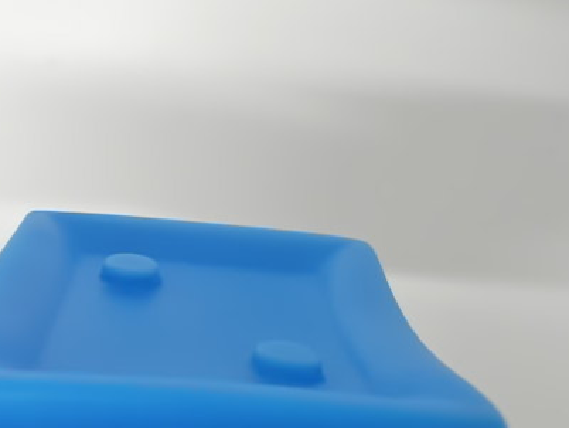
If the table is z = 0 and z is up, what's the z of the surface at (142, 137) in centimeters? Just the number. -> 0.0
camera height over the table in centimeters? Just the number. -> 22.2
